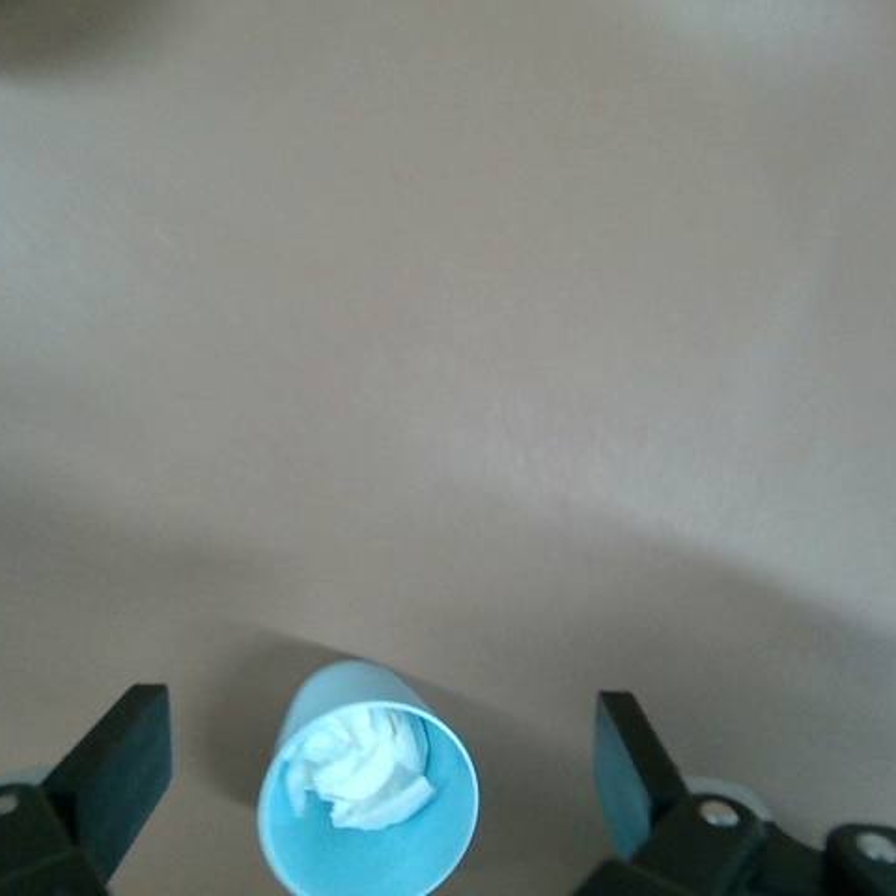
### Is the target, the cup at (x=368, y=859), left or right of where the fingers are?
Confirmed: left.

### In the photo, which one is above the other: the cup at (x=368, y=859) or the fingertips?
The fingertips appear above the cup at (x=368, y=859) in the photo.

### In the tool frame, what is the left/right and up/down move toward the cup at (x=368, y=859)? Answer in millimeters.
Move 16 mm left and 123 mm down.

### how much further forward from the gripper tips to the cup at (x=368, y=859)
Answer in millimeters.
Estimated 134 mm.

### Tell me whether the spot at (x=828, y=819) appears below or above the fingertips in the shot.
The spot at (x=828, y=819) appears below the fingertips in the shot.

